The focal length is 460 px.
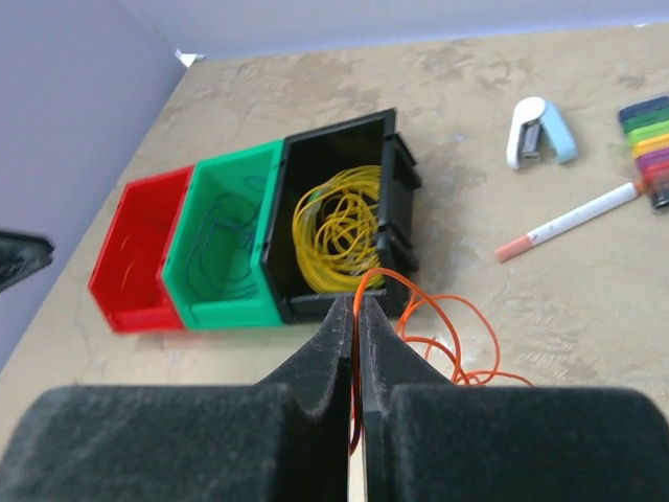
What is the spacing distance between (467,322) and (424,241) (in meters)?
0.090

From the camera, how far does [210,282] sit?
1.628 ft

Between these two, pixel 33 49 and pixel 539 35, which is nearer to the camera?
pixel 539 35

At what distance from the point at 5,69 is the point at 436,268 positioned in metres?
0.668

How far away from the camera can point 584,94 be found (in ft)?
1.327

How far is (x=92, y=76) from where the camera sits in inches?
29.63

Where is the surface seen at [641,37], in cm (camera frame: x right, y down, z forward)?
(28.3, -19.7, 40.1)

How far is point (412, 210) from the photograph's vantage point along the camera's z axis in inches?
17.24

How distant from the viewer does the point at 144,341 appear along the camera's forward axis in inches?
21.71

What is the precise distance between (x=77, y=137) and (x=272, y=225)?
20.30 inches

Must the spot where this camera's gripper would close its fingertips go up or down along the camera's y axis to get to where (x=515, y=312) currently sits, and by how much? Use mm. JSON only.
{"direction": "down", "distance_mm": 31}

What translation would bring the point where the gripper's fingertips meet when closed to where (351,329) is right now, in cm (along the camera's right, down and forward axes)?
(-0.3, 0.2, -3.9)

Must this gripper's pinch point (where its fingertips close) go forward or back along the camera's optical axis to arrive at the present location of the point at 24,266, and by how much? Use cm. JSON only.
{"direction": "forward", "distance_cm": 14.1}

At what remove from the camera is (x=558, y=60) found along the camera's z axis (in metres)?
0.436

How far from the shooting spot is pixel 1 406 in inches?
25.20

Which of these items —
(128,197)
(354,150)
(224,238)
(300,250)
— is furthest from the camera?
(128,197)

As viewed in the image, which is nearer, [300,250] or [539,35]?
[300,250]

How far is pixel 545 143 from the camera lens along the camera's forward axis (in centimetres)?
40.1

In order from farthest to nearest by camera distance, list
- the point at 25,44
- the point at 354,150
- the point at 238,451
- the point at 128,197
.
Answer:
the point at 25,44, the point at 128,197, the point at 354,150, the point at 238,451

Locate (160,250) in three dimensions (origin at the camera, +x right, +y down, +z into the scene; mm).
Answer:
(-222, 0, 594)

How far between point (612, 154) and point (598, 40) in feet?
0.451

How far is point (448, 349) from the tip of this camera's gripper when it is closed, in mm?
237

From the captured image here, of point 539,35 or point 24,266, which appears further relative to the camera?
point 539,35

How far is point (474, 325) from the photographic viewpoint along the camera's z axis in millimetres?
361

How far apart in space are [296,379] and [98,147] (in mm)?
819

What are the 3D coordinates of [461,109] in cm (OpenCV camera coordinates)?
(13.3, -14.8, 46.9)

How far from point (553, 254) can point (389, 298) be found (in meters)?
0.137
